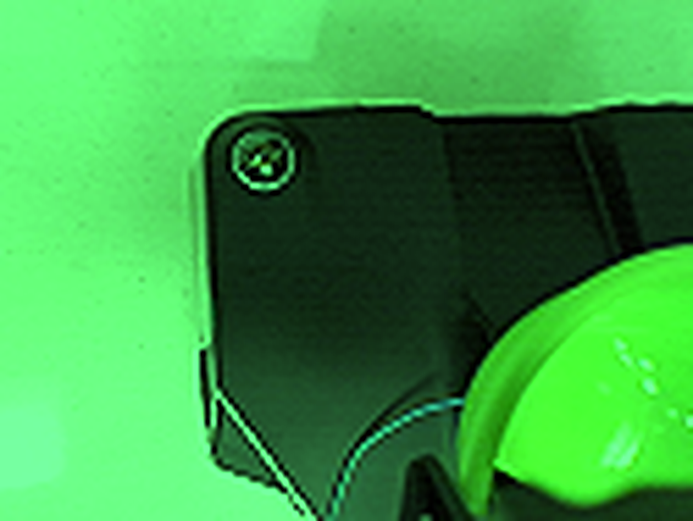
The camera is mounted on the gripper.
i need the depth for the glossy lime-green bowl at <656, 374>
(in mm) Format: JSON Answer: {"result_mm": 144}
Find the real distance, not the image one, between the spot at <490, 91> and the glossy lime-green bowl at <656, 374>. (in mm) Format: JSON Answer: {"result_mm": 769}
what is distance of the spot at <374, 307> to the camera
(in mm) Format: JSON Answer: {"result_mm": 440}
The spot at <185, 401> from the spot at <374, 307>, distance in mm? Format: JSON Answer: {"result_mm": 385}
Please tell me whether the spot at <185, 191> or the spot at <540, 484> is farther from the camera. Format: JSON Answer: {"result": "spot at <185, 191>"}
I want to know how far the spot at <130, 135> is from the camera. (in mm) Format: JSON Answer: {"result_mm": 727}
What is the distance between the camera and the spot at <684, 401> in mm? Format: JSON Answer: {"result_mm": 143}
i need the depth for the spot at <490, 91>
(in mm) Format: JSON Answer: {"result_mm": 830}
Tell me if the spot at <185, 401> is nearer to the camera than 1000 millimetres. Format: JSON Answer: {"result": true}
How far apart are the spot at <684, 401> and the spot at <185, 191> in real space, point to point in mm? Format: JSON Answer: {"result_mm": 683}
